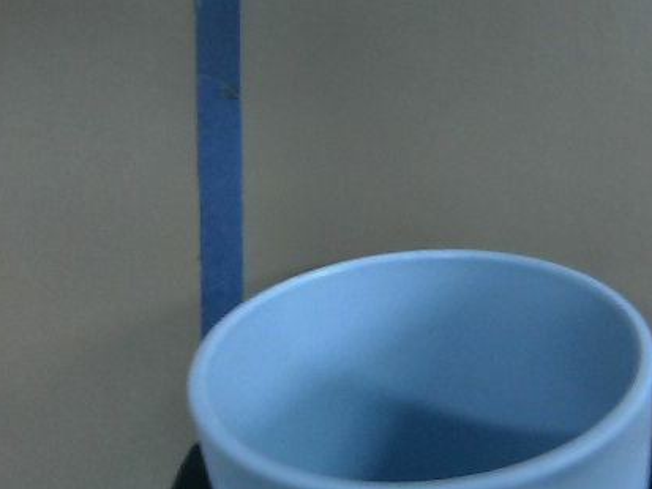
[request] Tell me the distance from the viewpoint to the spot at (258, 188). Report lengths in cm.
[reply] 17.3 centimeters
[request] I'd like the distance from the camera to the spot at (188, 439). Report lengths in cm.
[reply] 18.5 centimeters
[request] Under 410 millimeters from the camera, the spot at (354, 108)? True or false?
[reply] True
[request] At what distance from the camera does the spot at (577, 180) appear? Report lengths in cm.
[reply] 17.5 centimeters
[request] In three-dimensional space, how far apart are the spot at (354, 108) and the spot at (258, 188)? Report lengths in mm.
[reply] 29 millimeters
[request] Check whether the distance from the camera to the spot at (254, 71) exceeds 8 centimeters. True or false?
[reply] True
